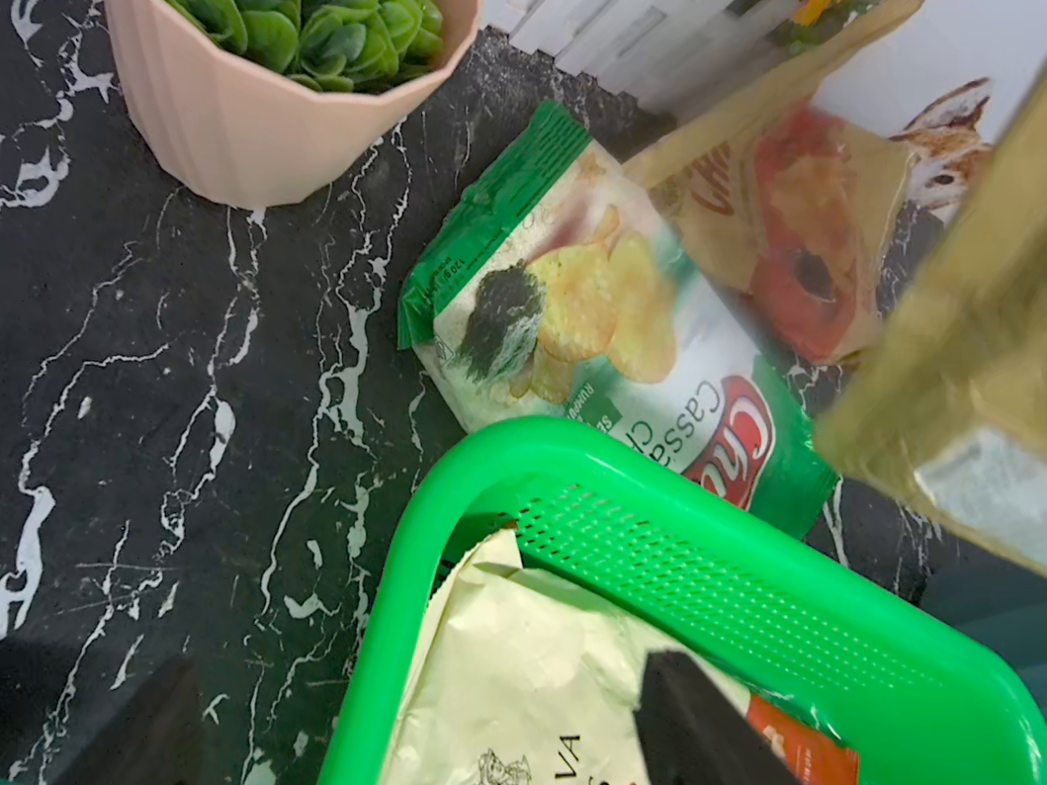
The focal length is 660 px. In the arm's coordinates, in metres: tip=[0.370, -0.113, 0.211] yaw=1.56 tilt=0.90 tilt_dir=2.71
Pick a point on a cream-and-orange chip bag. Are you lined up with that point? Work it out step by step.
Cream-and-orange chip bag: at (510, 758)
Where the gripper would land if lowered straight down: (200, 604)
Gap right in the image ≈ 0.118 m
Gap up in the image ≈ -0.056 m
Image right, in the arm's axes = (cos(yaw), sin(yaw)) = (cos(1.56), sin(1.56)) = (0.011, 1.000)
Image up, in the arm's axes = (-sin(yaw), cos(yaw)) = (-1.000, 0.011)
Move = gap right × image right + gap up × image up = 0.118 × (0.011, 1.000) + (-0.056) × (-1.000, 0.011) = (0.057, 0.117) m
New position = tip + move = (0.370, -0.113) + (0.057, 0.117) = (0.427, 0.004) m
Distance to move = √(0.057² + 0.117²) = 0.130 m
Lined up (within 0.02 m)? 0.130 ≥ 0.02, so no
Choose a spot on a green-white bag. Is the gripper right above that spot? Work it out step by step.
Green-white bag: at (584, 328)
Where the gripper would land if lowered straight down: (200, 604)
Gap right in the image ≈ 0.183 m
Gap up in the image ≈ 0.125 m
Image right, in the arm's axes = (cos(yaw), sin(yaw)) = (cos(1.56), sin(1.56)) = (0.011, 1.000)
Image up, in the arm's axes = (-sin(yaw), cos(yaw)) = (-1.000, 0.011)
Move = gap right × image right + gap up × image up = 0.183 × (0.011, 1.000) + 0.125 × (-1.000, 0.011) = (-0.123, 0.184) m
New position = tip + move = (0.370, -0.113) + (-0.123, 0.184) = (0.247, 0.071) m
Distance to move = √((-0.123)² + 0.184²) = 0.221 m
Lined up (within 0.02 m)? 0.221 ≥ 0.02, so no
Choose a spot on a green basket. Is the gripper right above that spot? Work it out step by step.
Green basket: at (787, 615)
Where the gripper would land if lowered straight down: (200, 604)
Gap right in the image ≈ 0.247 m
Gap up in the image ≈ -0.009 m
Image right, in the arm's axes = (cos(yaw), sin(yaw)) = (cos(1.56), sin(1.56)) = (0.011, 1.000)
Image up, in the arm's axes = (-sin(yaw), cos(yaw)) = (-1.000, 0.011)
Move = gap right × image right + gap up × image up = 0.247 × (0.011, 1.000) + (-0.009) × (-1.000, 0.011) = (0.012, 0.247) m
New position = tip + move = (0.370, -0.113) + (0.012, 0.247) = (0.382, 0.134) m
Distance to move = √(0.012² + 0.247²) = 0.247 m
Lined up (within 0.02 m)? 0.247 ≥ 0.02, so no
